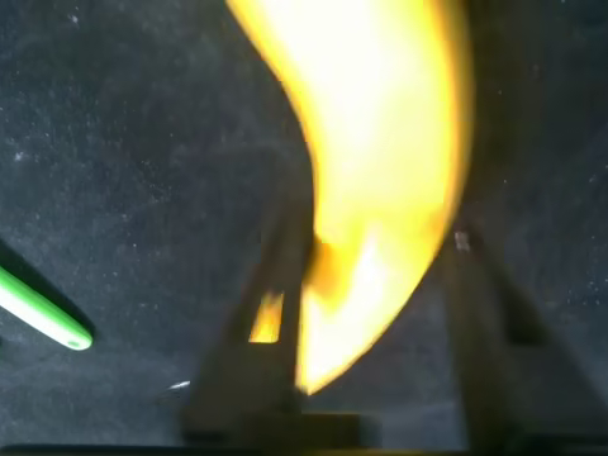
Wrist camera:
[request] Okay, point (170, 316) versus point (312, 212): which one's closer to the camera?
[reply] point (312, 212)
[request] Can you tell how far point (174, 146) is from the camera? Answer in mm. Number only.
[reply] 129
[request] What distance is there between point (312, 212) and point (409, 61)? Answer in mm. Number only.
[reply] 64
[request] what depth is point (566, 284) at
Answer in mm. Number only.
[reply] 131
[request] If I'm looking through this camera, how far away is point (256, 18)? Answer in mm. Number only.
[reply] 97
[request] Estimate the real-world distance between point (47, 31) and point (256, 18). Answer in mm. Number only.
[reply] 58
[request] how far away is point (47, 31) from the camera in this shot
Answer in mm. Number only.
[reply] 113
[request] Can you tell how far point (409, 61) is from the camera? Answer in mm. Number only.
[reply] 80
